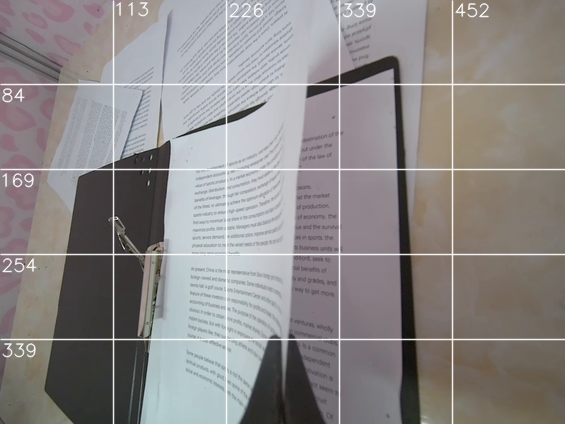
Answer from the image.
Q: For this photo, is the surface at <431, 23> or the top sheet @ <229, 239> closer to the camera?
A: The surface at <431, 23>, it seems.
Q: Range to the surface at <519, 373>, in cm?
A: Estimated at 10 cm.
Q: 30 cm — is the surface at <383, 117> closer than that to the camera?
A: Yes.
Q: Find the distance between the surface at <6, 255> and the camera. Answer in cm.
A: I'd estimate 54 cm.
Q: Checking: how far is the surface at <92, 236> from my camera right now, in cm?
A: Its depth is about 33 cm.
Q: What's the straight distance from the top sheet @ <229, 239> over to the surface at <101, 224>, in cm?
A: 25 cm
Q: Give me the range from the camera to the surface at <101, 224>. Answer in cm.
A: I'd estimate 32 cm.
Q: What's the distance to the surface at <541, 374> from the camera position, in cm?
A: Roughly 10 cm from the viewpoint.
